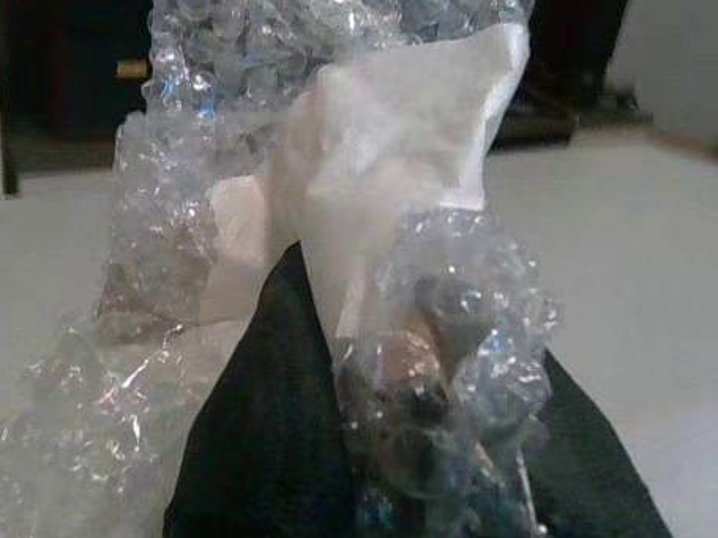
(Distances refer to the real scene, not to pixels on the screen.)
Straight-line distance, the point at (125,417) to the point at (363,59): 3 inches.
Looking through the camera, the point at (125,417) is about 5 inches away.
For the point at (311,81) versus the point at (308,232), closer to the camera is the point at (308,232).
In this image, the depth of the point at (597,420) is roughly 3 inches.
In this image, the depth of the point at (459,161) is roughly 3 inches.
The camera sees the point at (363,59) at a depth of 4 inches.
In this image, the depth of the point at (150,393) is roughly 5 inches.
